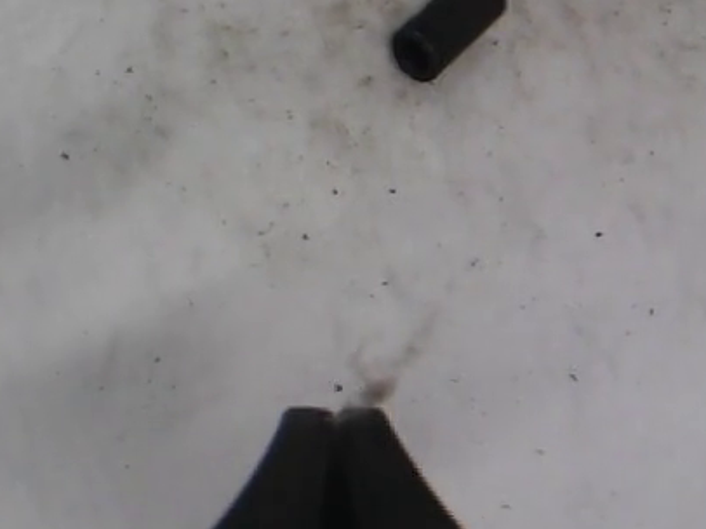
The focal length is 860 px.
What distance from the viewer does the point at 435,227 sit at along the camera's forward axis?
0.835 feet

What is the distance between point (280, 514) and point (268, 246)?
0.147 m

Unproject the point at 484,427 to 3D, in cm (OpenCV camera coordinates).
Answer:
(3.8, 4.7, 25.5)

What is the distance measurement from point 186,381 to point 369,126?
0.090 metres

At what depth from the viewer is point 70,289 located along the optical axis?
0.208 m

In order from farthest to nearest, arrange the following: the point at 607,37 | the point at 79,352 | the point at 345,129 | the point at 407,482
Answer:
the point at 607,37 > the point at 345,129 > the point at 79,352 > the point at 407,482

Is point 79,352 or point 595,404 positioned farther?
point 595,404

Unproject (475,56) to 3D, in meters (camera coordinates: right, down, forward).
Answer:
(0.038, -0.065, 0.266)

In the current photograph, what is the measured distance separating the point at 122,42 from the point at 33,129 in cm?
3.3

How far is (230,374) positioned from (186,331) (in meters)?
0.016

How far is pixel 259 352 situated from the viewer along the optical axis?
0.746 feet

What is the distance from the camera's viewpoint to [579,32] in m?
0.285

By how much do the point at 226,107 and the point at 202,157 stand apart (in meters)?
0.016

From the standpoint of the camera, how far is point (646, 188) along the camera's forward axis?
0.291 m

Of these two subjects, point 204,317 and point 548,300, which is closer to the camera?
point 204,317

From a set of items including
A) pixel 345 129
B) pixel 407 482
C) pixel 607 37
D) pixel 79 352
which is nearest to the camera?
pixel 407 482

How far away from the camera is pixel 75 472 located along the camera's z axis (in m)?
0.205

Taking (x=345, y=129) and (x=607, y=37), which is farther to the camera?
(x=607, y=37)

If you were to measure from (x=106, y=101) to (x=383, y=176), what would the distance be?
0.264ft

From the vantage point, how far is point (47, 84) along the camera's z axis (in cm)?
21.0

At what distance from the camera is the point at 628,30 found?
29.4cm

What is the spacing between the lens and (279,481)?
0.309ft

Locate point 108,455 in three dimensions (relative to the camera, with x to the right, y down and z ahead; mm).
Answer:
(-59, 46, 208)
